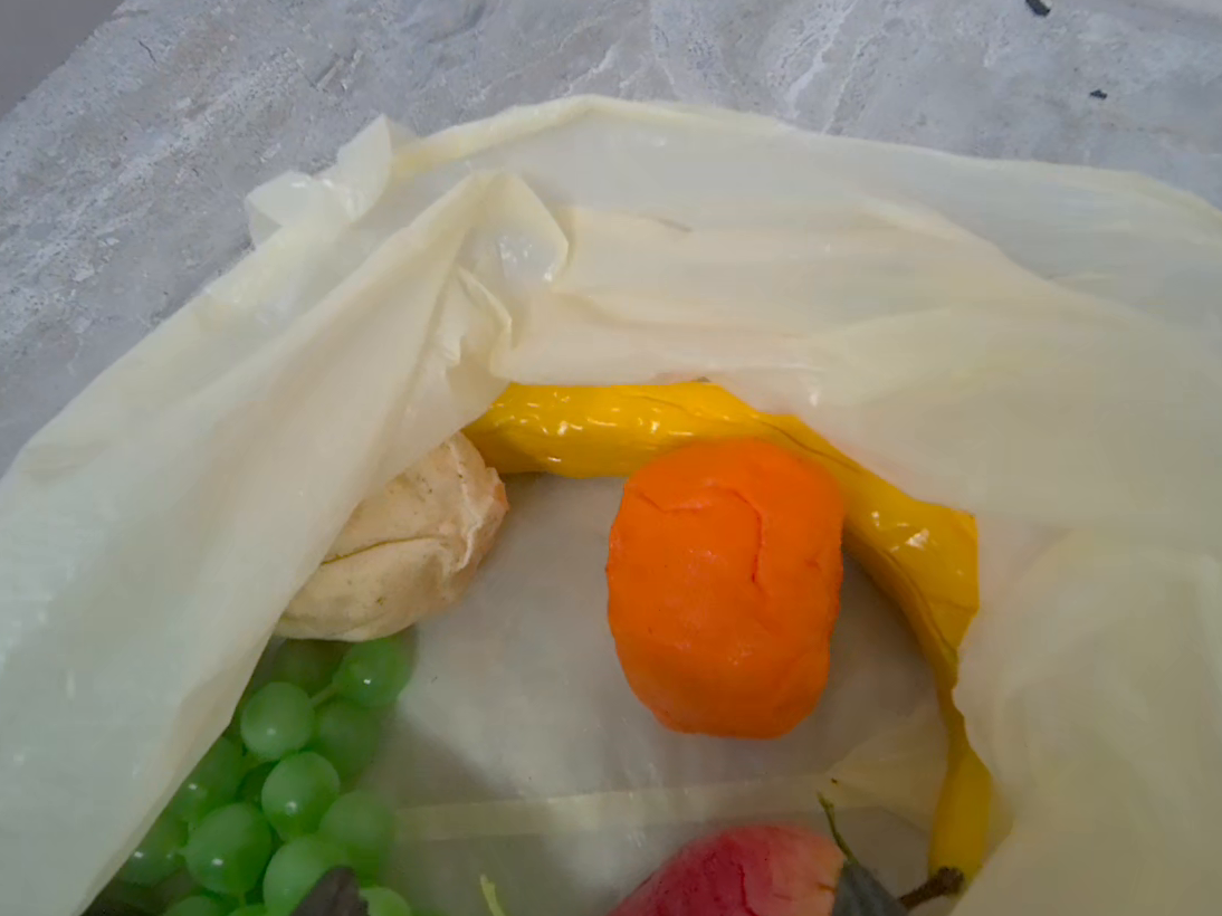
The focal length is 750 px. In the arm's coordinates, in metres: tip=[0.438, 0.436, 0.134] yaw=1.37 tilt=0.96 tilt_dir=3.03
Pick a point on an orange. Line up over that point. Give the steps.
Orange: at (722, 584)
Spot straight below the gripper: (644, 902)
Error right in the image ≈ 0.020 m
Error up in the image ≈ 0.055 m
Image right, in the arm's axes = (cos(yaw), sin(yaw)) = (cos(1.37), sin(1.37)) = (0.199, 0.980)
Image up, in the arm's axes = (-sin(yaw), cos(yaw)) = (-0.980, 0.199)
Move = error right × image right + error up × image up = 0.020 × (0.199, 0.980) + 0.055 × (-0.980, 0.199) = (-0.050, 0.031) m
New position = tip + move = (0.438, 0.436) + (-0.050, 0.031) = (0.388, 0.467) m
Length of the move = √((-0.050)² + 0.031²) = 0.059 m
Lined up already (within 0.02 m)? 0.059 ≥ 0.02, so no
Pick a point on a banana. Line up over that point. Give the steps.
Banana: at (716, 421)
Spot straight below the gripper: (644, 902)
Error right in the image ≈ 0.022 m
Error up in the image ≈ 0.100 m
Image right, in the arm's axes = (cos(yaw), sin(yaw)) = (cos(1.37), sin(1.37)) = (0.199, 0.980)
Image up, in the arm's axes = (-sin(yaw), cos(yaw)) = (-0.980, 0.199)
Move = error right × image right + error up × image up = 0.022 × (0.199, 0.980) + 0.100 × (-0.980, 0.199) = (-0.094, 0.041) m
New position = tip + move = (0.438, 0.436) + (-0.094, 0.041) = (0.344, 0.477) m
Length of the move = √((-0.094)² + 0.041²) = 0.103 m
Lined up already (within 0.02 m)? 0.103 ≥ 0.02, so no
